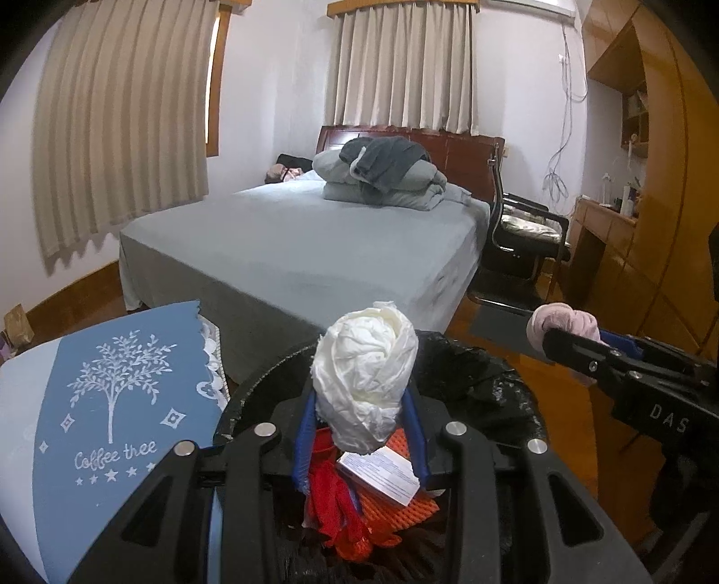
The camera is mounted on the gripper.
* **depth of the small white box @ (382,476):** 0.283 m
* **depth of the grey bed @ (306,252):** 0.769 m
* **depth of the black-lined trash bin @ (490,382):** 0.296 m
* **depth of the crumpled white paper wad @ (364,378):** 0.100 m
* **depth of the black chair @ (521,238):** 1.259 m
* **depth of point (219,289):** 0.683 m
